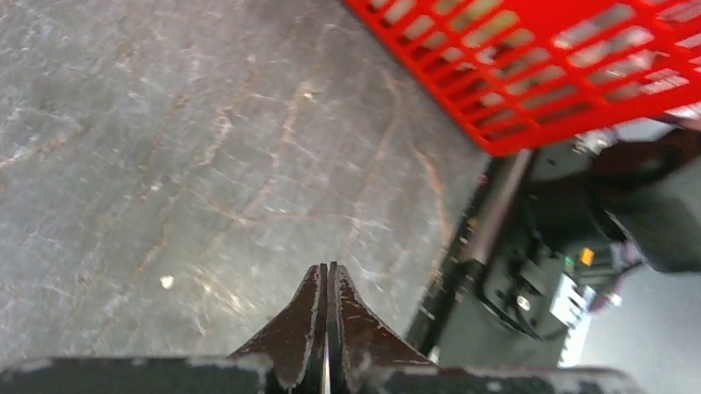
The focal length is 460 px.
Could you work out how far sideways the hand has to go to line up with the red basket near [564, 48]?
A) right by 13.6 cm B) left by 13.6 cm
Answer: A) right by 13.6 cm
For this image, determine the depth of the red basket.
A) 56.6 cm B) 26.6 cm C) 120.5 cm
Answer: B) 26.6 cm
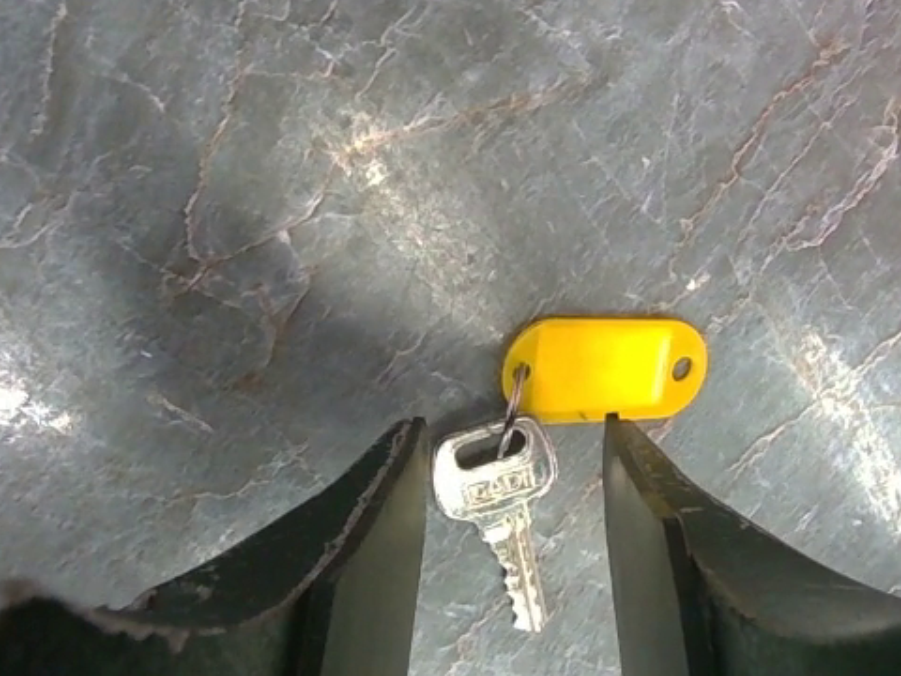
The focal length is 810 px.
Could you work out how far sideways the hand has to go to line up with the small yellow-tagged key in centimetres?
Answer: Right by 1.8 cm
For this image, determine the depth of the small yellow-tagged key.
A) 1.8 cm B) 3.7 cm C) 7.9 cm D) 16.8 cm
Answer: D) 16.8 cm
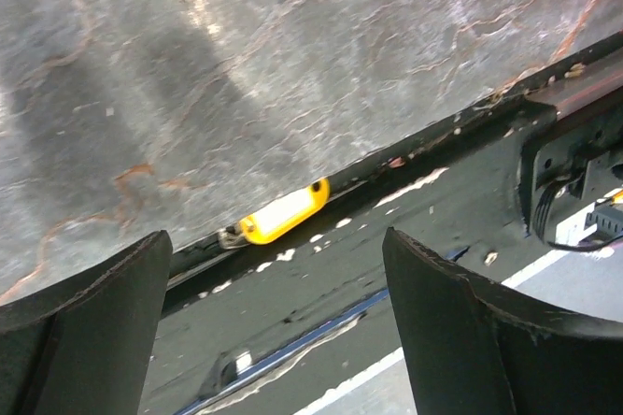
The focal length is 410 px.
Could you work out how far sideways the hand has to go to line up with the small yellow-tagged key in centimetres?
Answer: Left by 0.6 cm
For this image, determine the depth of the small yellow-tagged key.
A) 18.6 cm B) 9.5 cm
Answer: A) 18.6 cm
